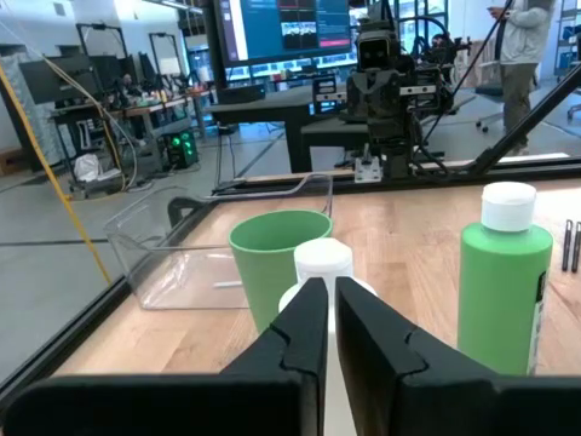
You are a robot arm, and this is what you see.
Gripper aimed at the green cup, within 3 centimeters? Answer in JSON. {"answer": false}
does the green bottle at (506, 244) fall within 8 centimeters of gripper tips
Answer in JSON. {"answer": false}
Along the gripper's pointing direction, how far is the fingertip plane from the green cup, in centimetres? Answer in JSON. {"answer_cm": 23.3}
